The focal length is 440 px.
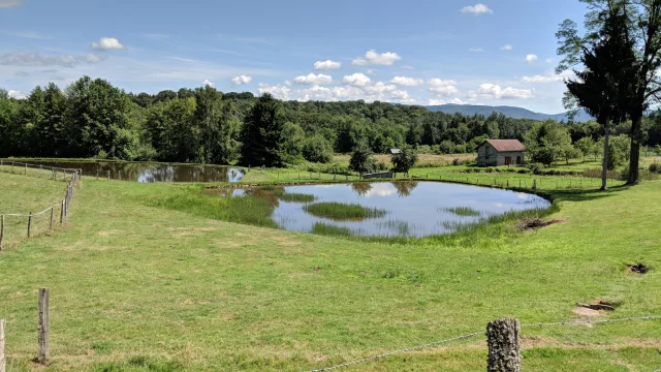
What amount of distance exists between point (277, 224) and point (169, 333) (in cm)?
1908

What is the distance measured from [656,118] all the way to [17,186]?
181 ft

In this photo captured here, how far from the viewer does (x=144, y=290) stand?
14102mm

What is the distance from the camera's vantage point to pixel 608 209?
30109 millimetres

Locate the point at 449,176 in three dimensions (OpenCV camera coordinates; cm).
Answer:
(1793, -147, 6638)

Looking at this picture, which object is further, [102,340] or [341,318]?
[341,318]

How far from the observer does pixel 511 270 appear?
17.7 m

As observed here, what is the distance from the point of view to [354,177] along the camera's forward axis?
66.8 m

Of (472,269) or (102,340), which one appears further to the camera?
(472,269)

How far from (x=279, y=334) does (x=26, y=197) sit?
29.5 meters

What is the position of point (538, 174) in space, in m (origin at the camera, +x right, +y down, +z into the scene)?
(31.66, -1.81, 67.19)

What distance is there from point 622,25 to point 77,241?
44.4 m

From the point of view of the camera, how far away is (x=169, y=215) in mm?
29875

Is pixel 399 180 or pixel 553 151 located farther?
pixel 553 151

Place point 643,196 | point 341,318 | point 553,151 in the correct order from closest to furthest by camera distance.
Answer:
point 341,318, point 643,196, point 553,151

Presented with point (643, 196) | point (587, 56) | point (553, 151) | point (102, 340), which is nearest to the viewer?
point (102, 340)

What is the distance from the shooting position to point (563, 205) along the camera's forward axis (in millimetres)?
34344

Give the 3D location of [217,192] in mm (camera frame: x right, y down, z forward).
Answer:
(-11268, 669, 44000)

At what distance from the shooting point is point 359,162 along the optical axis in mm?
69125

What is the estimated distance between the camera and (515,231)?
27.1m

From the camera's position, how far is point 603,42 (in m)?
39.6

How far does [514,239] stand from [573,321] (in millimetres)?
14307

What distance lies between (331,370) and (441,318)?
463 cm
